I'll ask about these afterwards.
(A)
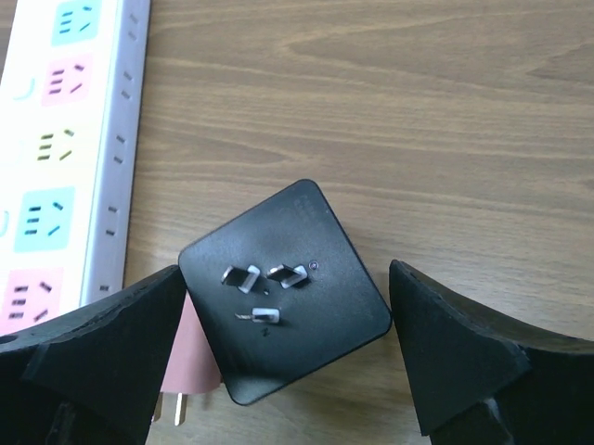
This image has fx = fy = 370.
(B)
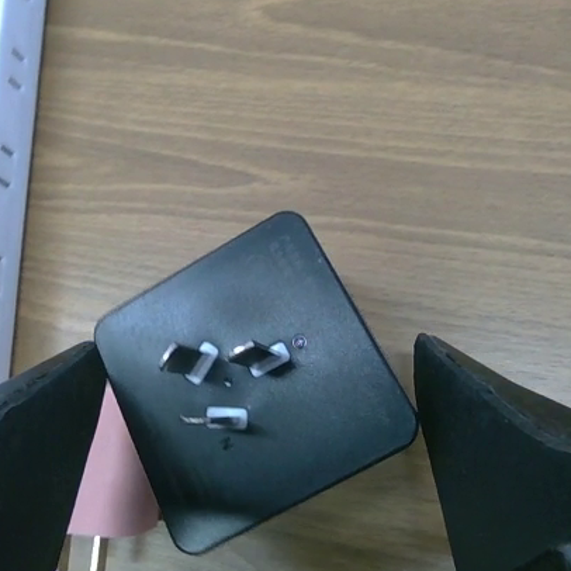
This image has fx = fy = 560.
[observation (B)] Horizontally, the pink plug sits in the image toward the left.
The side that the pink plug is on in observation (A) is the left.
